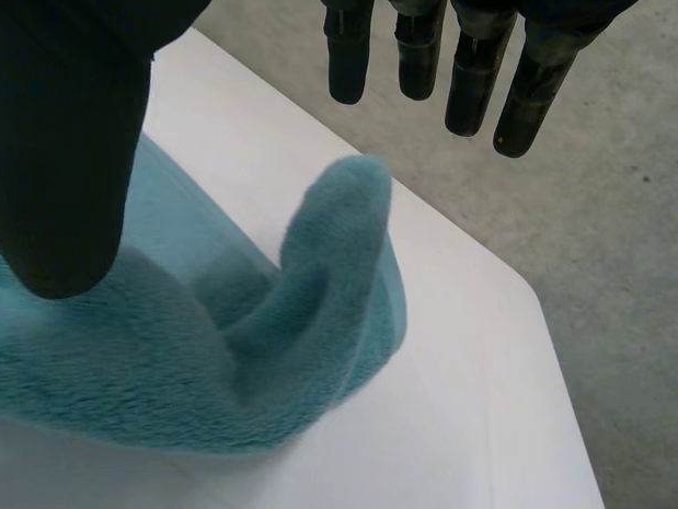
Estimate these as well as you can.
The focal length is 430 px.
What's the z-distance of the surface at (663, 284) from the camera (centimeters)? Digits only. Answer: 64.1
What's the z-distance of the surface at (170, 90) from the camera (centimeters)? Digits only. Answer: 43.2
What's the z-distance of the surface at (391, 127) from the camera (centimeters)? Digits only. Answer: 62.9
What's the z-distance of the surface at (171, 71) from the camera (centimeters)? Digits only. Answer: 46.6
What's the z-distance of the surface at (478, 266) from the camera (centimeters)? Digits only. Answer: 59.8
